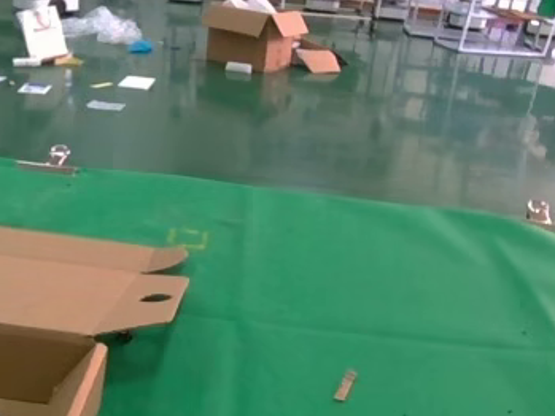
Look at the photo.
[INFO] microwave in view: no
[INFO] farther item, point 175,262 vs the holed box at 78,400: point 175,262
[INFO] point 64,305 camera range: 427 millimetres
